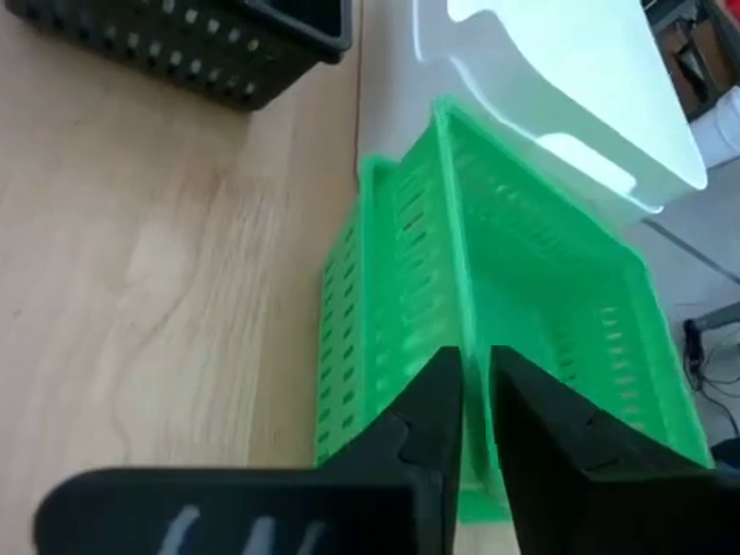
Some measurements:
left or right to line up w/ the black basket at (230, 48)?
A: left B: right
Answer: A
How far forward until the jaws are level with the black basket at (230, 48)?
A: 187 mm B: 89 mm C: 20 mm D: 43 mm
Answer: B
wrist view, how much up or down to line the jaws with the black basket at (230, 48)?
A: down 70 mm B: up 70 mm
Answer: B
